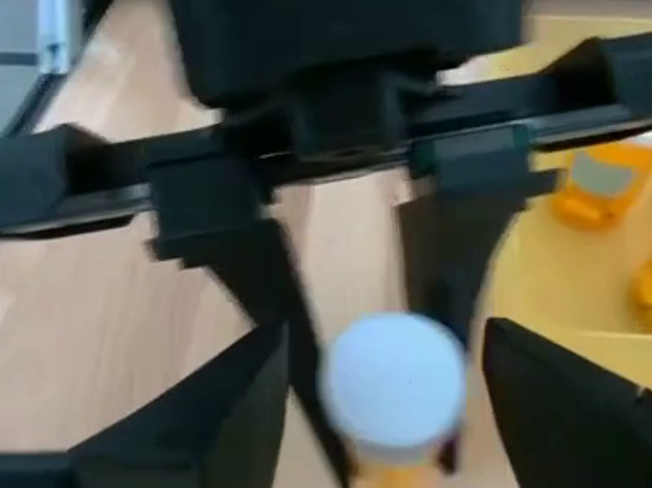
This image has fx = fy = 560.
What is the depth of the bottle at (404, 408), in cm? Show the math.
Real span ≈ 2.4 cm
Edges: (327, 408), (461, 408)
Span in pixels = 461 - 327 = 134 px
Depth = focal length * real span / span in pixels = 560 * 2.4 / 134 = 10.0 cm
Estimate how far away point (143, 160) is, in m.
0.13
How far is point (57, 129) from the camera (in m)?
0.12
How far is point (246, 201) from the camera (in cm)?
12.5
